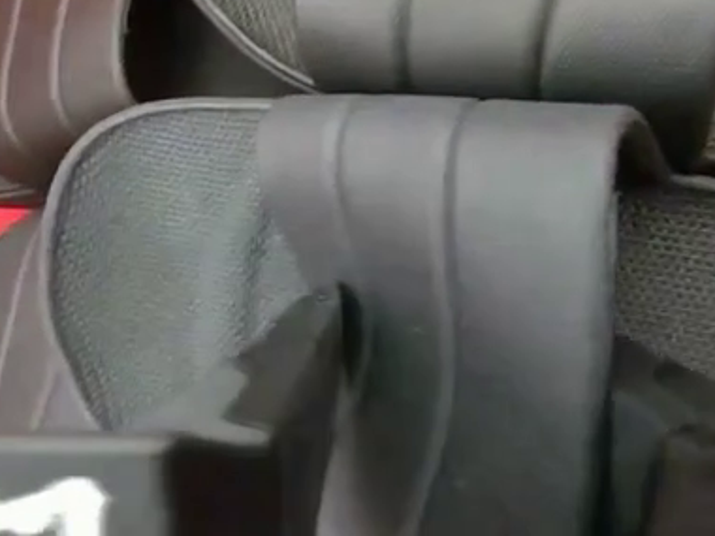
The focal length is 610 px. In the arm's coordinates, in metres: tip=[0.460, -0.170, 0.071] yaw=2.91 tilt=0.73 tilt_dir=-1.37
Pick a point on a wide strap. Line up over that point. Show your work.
Wide strap: at (441, 196)
Where the gripper would land: (421, 306)
Gap right in the image ≈ 0.012 m
Gap up in the image ≈ 0.011 m
Image right, in the arm's axes = (cos(yaw), sin(yaw)) = (cos(2.91), sin(2.91)) = (-0.973, 0.230)
Image up, in the arm's axes = (-sin(yaw), cos(yaw)) = (-0.230, -0.973)
Move = gap right × image right + gap up × image up = 0.012 × (-0.973, 0.230) + 0.011 × (-0.230, -0.973) = (-0.014, -0.008) m
New position = tip + move = (0.460, -0.170) + (-0.014, -0.008) = (0.446, -0.178) m
Length of the move = √((-0.014)² + (-0.008)²) = 0.016 m
Lined up to begin with (within 0.02 m)? 0.016 < 0.02, so yes
